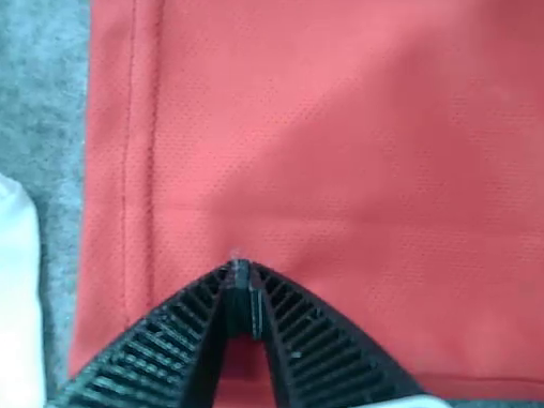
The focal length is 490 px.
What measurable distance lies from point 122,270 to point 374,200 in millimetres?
71

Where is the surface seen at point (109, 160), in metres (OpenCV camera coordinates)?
(-0.044, -0.012, 0.132)

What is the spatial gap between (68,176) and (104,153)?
1.2cm

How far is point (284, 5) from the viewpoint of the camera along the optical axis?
135 mm

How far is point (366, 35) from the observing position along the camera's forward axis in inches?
5.37

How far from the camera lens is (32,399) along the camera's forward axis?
0.425 feet

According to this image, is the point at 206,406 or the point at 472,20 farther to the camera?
the point at 472,20

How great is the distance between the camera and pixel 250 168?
0.440 ft

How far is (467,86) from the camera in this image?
13.8 centimetres

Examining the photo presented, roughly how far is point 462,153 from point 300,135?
1.80 inches

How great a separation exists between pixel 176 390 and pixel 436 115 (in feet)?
0.326

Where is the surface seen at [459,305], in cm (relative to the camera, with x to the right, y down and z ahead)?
(5.2, 2.8, 13.7)

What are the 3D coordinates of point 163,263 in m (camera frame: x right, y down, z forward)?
(-0.030, 0.016, 0.133)

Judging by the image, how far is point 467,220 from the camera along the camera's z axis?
5.40 inches

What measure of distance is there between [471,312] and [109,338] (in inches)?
3.87

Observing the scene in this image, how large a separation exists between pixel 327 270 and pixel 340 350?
0.135 ft

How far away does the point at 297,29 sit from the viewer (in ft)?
0.444

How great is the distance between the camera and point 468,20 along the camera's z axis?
0.453 feet

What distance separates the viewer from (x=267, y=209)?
0.134m

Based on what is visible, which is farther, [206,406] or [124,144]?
[124,144]
